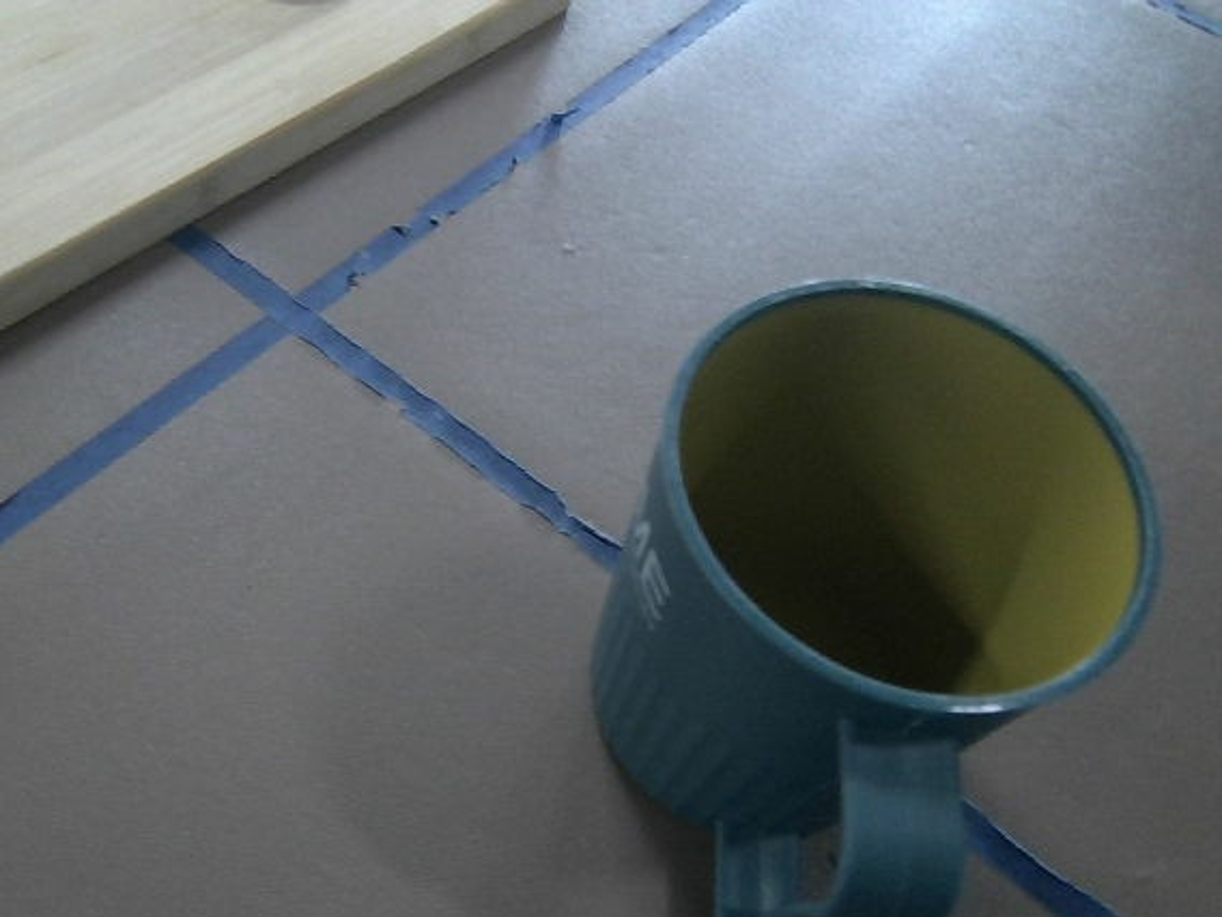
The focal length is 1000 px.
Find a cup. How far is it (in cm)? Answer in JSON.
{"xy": [893, 537], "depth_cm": 22.0}
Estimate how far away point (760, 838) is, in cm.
20.6
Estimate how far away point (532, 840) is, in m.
0.218
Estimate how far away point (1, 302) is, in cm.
26.7
